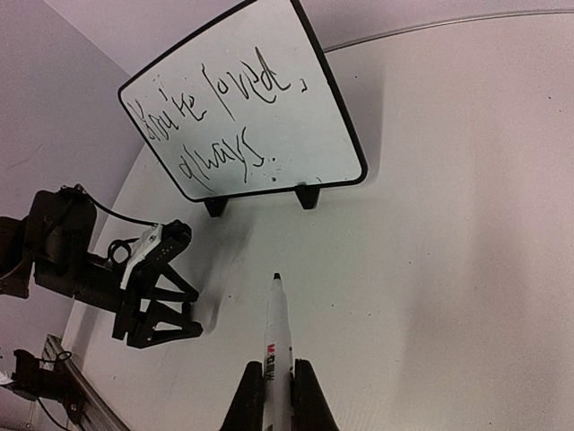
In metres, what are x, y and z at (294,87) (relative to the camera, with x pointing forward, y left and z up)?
(0.269, -0.013, 0.119)

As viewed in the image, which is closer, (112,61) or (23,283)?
(23,283)

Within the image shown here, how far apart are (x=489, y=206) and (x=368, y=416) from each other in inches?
8.62

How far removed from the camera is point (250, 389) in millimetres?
75

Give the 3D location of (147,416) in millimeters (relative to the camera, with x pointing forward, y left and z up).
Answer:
(349, 189, -285)

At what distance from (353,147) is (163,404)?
1.305 ft

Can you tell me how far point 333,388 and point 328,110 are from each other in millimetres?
255

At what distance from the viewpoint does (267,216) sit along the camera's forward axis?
40.0 cm

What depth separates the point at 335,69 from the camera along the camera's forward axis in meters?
0.47

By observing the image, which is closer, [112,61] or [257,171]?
[257,171]

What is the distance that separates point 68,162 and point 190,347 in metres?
0.61

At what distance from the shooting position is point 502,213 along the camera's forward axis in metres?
0.23

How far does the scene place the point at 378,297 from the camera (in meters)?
0.27

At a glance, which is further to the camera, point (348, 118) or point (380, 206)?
point (380, 206)

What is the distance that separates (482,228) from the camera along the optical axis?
240mm

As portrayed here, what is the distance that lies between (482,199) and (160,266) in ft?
1.09

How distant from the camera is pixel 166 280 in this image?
17.15 inches

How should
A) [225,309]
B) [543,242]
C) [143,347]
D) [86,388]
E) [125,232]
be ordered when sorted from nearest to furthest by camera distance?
[543,242] < [143,347] < [225,309] < [86,388] < [125,232]

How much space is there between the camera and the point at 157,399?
13.93 inches

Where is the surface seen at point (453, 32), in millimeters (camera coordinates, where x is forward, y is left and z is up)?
(366, -266, 282)

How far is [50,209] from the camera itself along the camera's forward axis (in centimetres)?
23.5

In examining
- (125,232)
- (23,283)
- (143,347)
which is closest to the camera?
(23,283)

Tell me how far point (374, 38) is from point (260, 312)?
480mm
